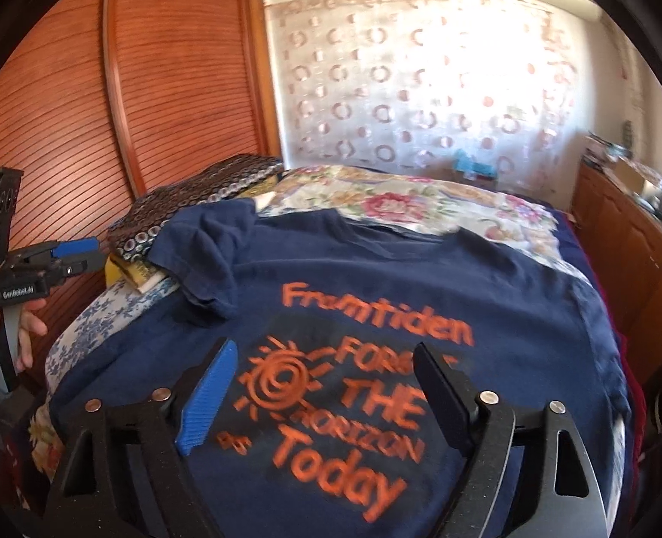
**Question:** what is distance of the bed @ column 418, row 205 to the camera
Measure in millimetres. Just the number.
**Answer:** 1043

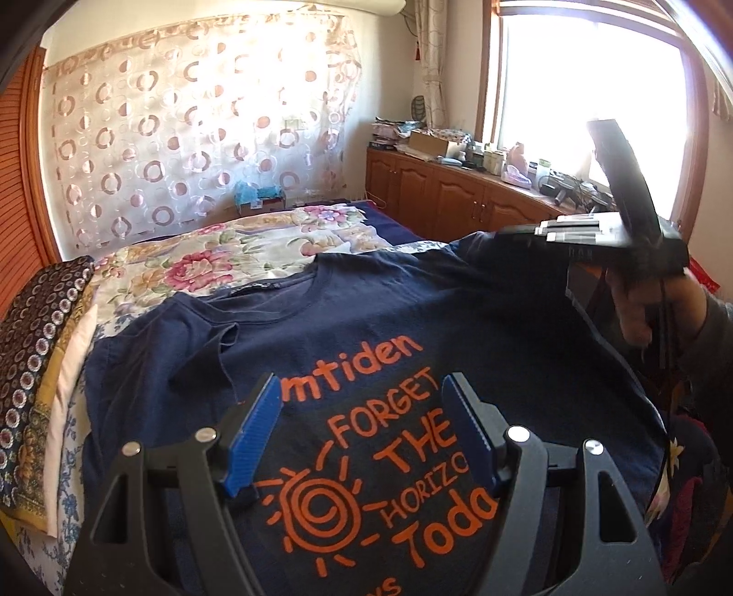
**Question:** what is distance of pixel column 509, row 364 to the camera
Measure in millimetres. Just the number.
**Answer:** 237

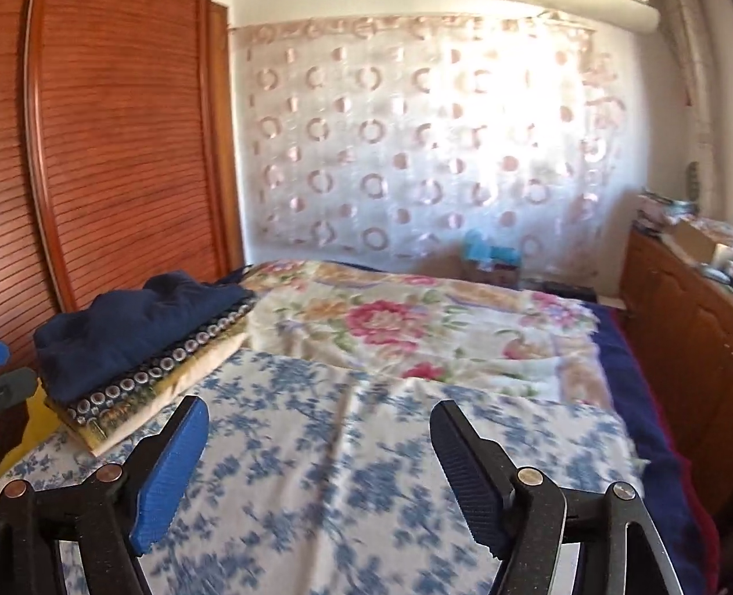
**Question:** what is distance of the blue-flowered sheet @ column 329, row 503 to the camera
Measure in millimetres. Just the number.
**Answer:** 280

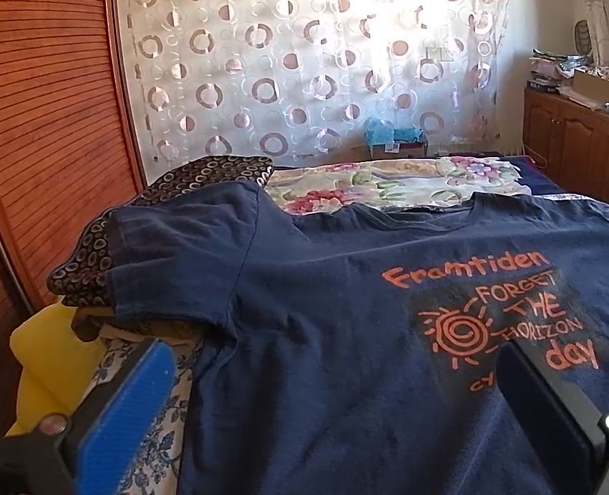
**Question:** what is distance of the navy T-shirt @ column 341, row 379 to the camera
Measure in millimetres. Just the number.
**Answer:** 280

